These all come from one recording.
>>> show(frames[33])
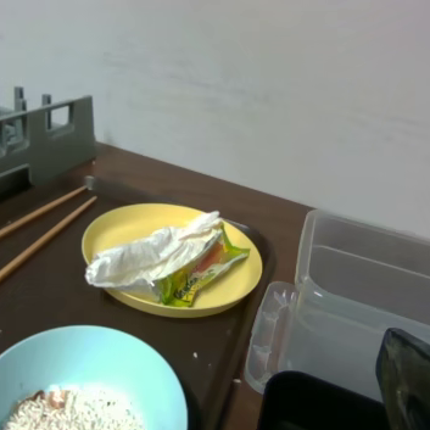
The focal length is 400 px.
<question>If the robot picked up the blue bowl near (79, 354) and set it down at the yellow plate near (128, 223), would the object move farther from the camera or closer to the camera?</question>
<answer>farther</answer>
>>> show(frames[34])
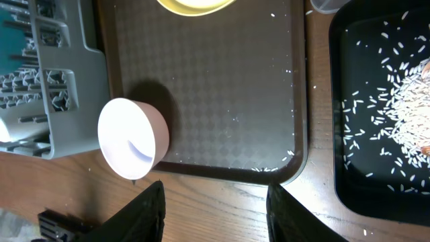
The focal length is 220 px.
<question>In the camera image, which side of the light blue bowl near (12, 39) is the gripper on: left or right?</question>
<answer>right</answer>
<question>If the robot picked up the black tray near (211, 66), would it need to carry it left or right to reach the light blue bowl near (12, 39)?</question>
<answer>left</answer>
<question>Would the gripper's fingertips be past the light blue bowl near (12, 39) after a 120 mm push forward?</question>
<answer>no</answer>
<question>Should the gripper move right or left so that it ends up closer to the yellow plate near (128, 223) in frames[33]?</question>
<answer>left</answer>
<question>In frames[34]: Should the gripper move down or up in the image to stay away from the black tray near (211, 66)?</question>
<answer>down</answer>
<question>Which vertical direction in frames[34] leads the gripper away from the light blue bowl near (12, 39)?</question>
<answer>down</answer>
